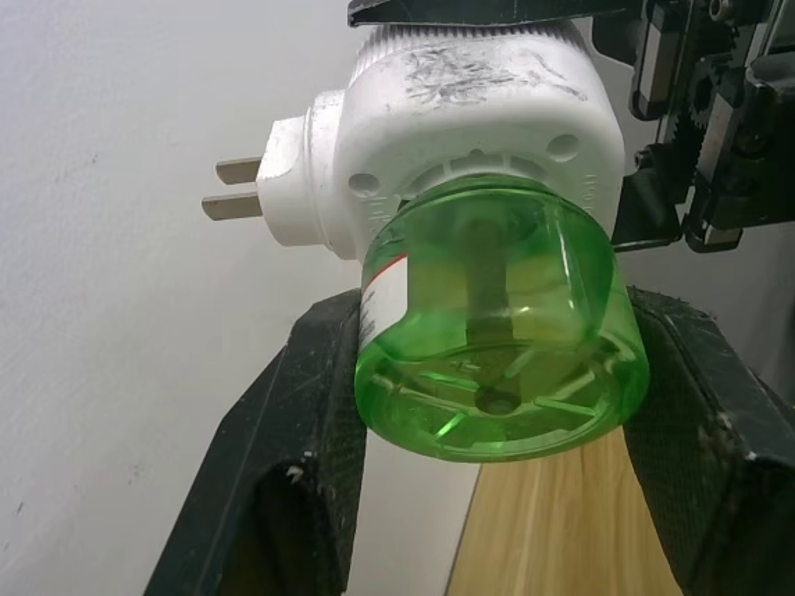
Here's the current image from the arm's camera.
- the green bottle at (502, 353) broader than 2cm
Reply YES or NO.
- YES.
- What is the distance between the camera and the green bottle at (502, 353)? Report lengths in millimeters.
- It's 68mm away.
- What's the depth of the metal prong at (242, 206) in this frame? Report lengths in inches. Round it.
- Looks like 4in.
